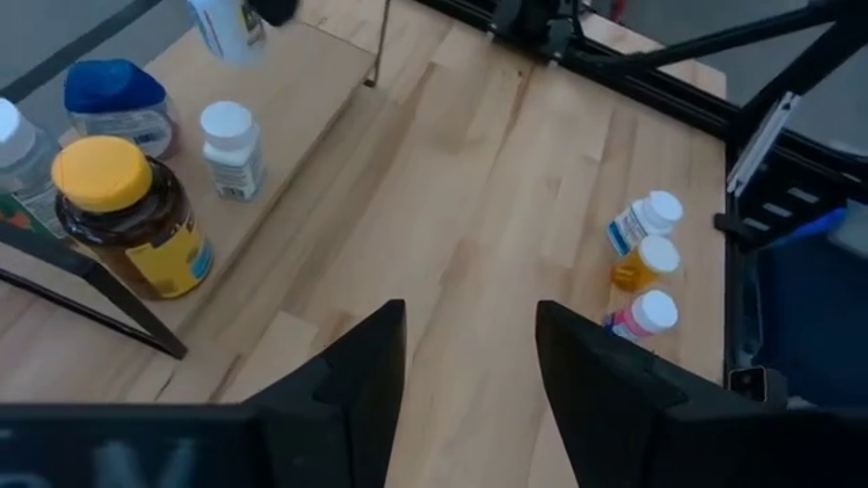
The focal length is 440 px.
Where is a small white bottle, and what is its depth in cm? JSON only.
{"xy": [231, 149], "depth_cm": 36.1}
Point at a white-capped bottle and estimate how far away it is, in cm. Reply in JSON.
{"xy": [646, 317], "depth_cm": 42.7}
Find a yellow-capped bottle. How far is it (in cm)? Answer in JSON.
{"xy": [125, 212], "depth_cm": 26.9}
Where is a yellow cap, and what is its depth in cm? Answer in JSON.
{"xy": [101, 170], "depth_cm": 25.5}
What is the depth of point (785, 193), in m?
0.746
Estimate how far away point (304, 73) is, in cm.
51.0
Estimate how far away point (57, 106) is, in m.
1.443
